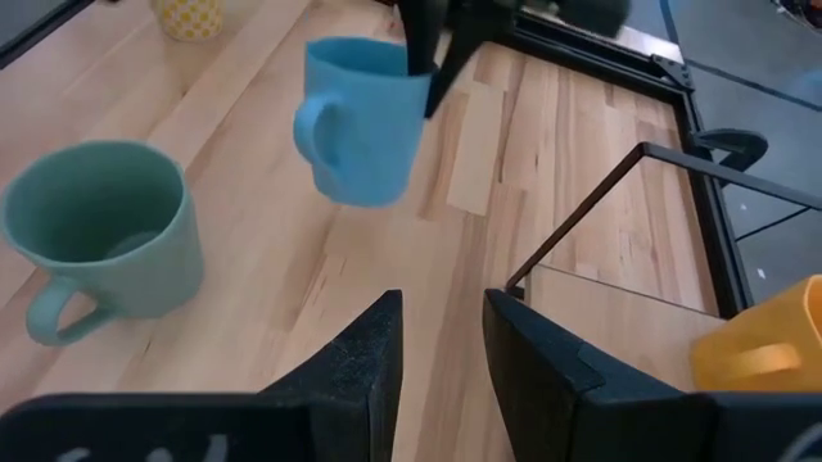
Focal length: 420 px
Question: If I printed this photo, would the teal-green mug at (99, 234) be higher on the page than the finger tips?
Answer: yes

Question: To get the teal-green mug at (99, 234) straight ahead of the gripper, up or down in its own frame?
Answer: down

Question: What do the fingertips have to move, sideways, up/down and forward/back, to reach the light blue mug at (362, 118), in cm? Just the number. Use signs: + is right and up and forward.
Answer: [-4.0, 3.2, 17.0]

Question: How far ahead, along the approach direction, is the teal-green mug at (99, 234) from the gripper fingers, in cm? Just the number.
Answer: 17.3

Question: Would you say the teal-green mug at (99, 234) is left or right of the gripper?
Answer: left

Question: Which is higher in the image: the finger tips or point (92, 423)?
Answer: the finger tips

